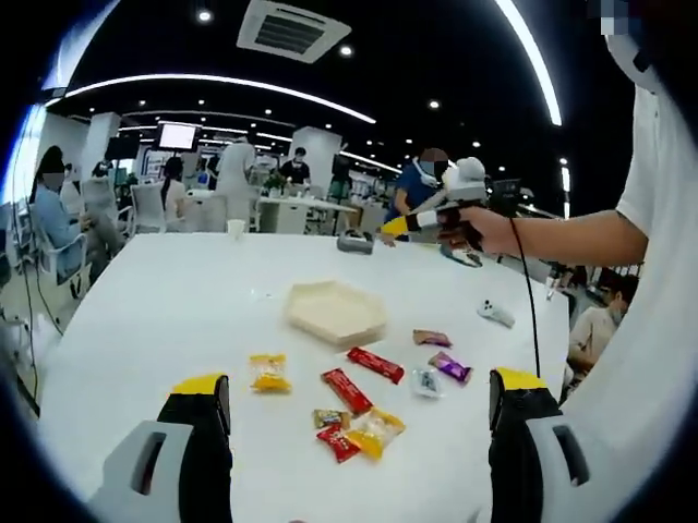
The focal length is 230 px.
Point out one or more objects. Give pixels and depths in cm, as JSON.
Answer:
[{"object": "red bar", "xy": [346, 390], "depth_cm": 27.9}, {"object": "yellow packet", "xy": [267, 372], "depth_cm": 26.8}, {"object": "cream hexagonal container", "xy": [335, 312], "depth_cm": 49.3}]

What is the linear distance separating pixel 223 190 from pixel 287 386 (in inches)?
89.68

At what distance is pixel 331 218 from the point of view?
426.5 centimetres

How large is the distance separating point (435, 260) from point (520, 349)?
79.9 centimetres

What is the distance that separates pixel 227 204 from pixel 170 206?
23.81 inches

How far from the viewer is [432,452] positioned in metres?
0.20

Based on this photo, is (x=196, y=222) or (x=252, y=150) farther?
(x=196, y=222)

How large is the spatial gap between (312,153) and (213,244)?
17.925ft

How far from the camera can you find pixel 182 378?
0.22 m

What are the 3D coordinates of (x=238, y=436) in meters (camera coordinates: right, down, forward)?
(-0.129, 0.186, 0.180)

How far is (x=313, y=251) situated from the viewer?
3.003ft

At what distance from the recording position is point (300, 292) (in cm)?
51.2

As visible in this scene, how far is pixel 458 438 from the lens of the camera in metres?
0.23

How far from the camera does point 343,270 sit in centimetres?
76.9

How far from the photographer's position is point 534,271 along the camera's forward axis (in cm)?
394.9

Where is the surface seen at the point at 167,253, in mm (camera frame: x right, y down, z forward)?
(-605, -47, 563)

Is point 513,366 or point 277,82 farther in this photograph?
point 277,82
